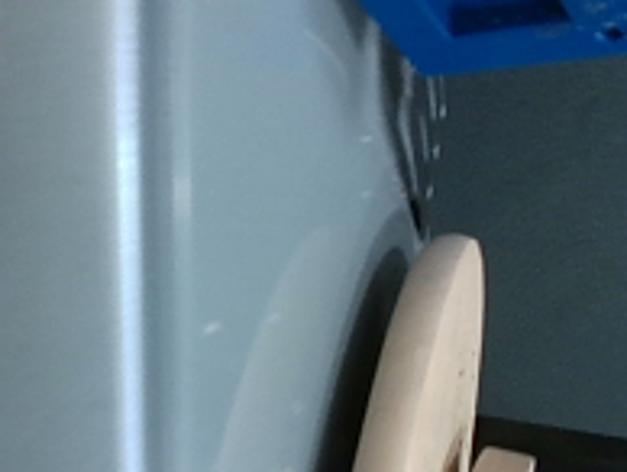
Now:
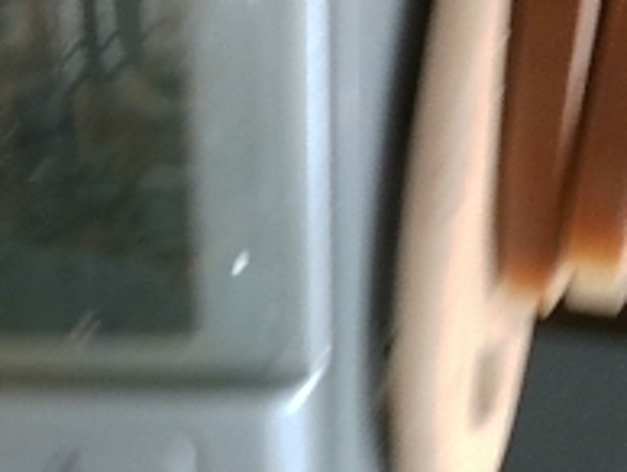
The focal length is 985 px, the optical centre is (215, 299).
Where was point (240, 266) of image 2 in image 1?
out of view
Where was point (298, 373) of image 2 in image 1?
out of view
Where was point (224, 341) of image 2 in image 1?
out of view
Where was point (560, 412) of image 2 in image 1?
out of view
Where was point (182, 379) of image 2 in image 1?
out of view
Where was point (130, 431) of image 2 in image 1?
out of view
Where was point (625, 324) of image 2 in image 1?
out of view
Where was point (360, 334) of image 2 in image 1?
out of view
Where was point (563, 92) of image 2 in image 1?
out of view
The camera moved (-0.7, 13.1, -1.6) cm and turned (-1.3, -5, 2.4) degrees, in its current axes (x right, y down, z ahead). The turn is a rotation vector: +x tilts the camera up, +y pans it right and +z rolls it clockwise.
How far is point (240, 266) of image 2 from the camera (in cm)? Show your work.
Match in image 1: out of view, so can't triangulate
Depth ~ 18.1 cm
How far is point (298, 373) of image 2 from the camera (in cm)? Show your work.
Match in image 1: out of view, so can't triangulate
Depth ~ 18.7 cm
